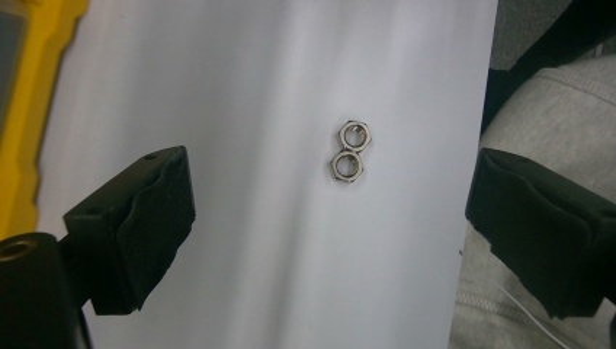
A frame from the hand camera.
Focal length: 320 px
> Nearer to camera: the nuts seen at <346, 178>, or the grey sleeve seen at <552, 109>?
The nuts
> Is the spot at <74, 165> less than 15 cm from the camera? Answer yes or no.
No
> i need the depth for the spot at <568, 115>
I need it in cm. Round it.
Approximately 25 cm
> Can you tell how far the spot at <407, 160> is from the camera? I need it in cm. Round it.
Approximately 23 cm
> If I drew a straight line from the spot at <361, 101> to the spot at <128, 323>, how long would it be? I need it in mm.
Approximately 225 mm
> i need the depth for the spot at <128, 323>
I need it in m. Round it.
Approximately 0.21 m
